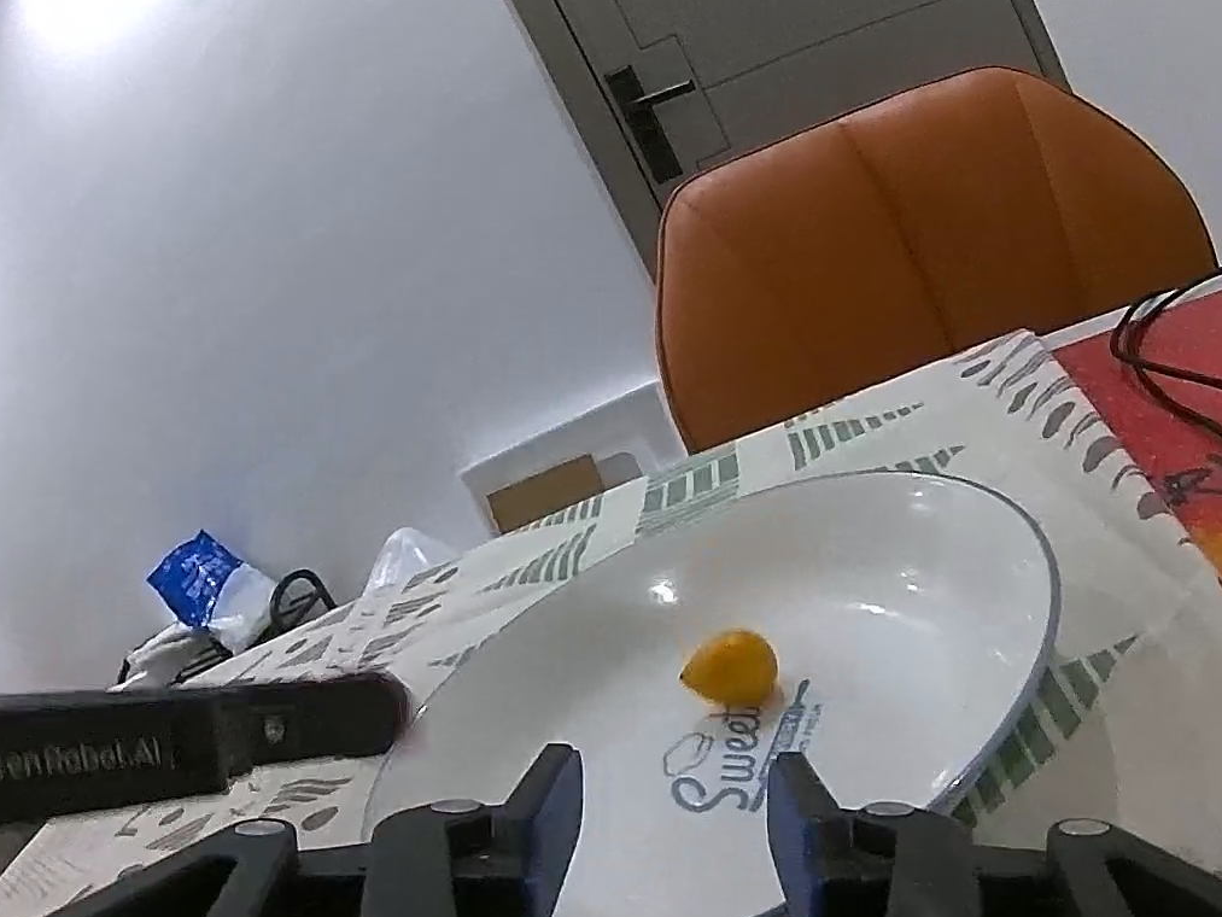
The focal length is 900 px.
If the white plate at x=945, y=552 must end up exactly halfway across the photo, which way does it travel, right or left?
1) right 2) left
2

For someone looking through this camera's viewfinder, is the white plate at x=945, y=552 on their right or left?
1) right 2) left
1

